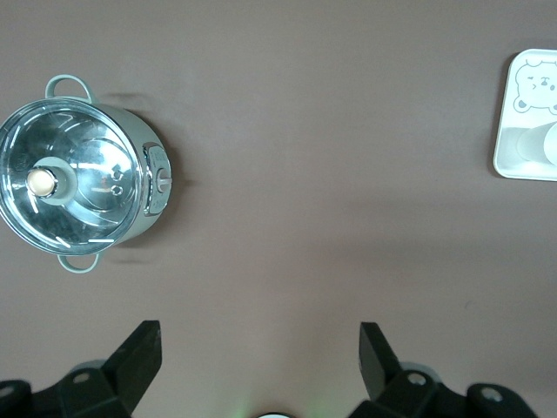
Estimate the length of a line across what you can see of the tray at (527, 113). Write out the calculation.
Actual size: about 22.1 cm
Edge pixels: (524, 50), (524, 178)
Apparent size = 178 - 50 = 128 px
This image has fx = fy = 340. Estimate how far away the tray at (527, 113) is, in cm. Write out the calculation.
Depth = focal length * actual size / apparent size = 340 * 22.1 / 128 = 58.7 cm
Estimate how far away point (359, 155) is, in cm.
62.4
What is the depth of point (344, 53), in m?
0.596
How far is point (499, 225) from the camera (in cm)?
63.6
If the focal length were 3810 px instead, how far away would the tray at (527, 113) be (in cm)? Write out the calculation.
Depth = focal length * actual size / apparent size = 3810 * 22.1 / 128 = 657.8 cm
